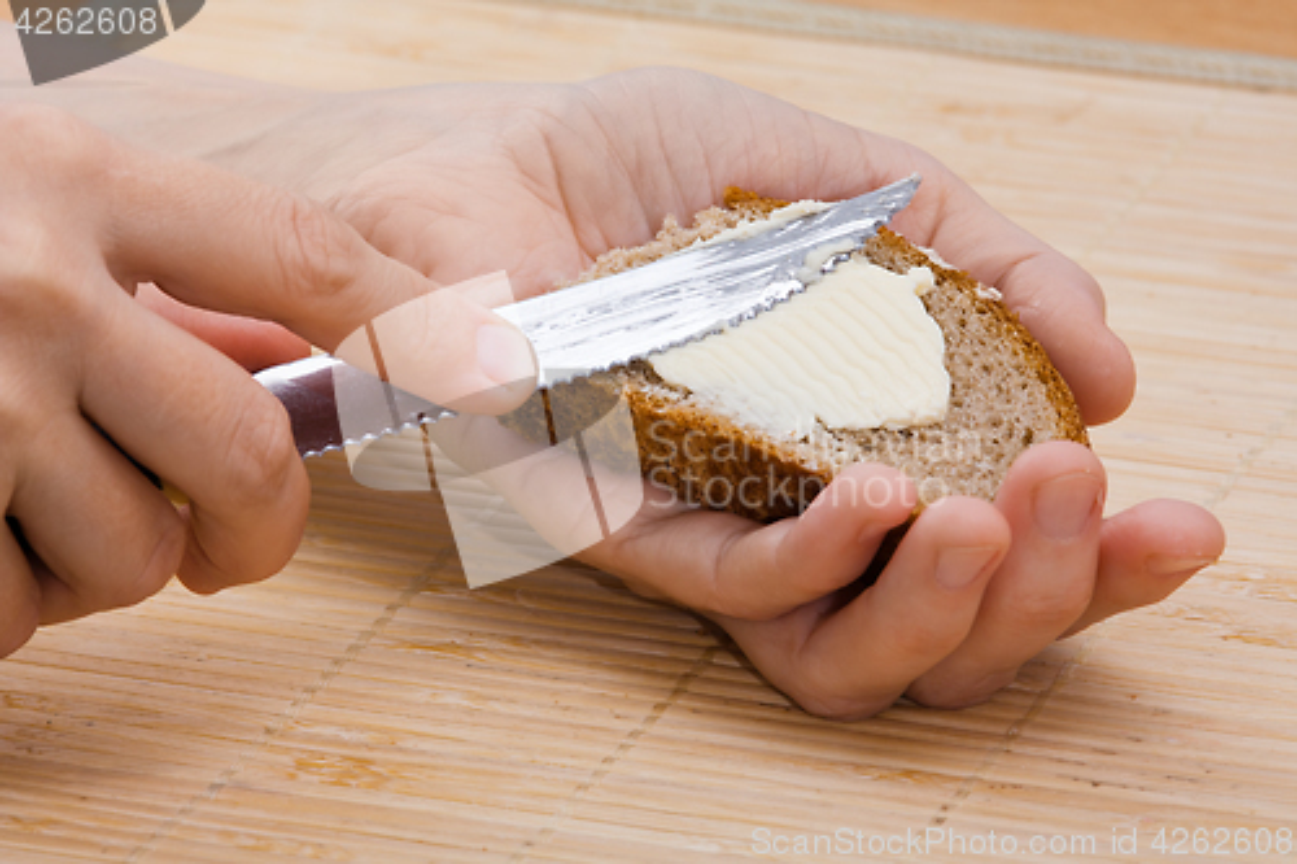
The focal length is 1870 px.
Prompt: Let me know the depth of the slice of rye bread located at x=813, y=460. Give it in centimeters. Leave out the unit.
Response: 30.7

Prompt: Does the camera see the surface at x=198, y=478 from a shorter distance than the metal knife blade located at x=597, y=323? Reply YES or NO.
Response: YES.

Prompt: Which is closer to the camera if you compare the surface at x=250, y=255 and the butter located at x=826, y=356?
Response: surface at x=250, y=255

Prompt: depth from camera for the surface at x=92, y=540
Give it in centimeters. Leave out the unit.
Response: 27.1

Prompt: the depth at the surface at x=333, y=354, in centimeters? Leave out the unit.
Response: 28.5

